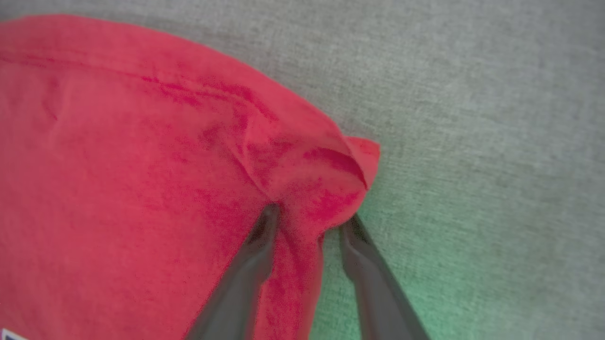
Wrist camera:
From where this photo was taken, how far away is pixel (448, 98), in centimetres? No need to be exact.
8 cm
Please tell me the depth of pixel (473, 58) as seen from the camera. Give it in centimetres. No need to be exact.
8 cm
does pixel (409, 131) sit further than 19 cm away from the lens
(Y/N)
N
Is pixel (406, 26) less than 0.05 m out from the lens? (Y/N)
N
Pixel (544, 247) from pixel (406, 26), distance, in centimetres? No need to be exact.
10 cm
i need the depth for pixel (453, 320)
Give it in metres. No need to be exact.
0.09 m
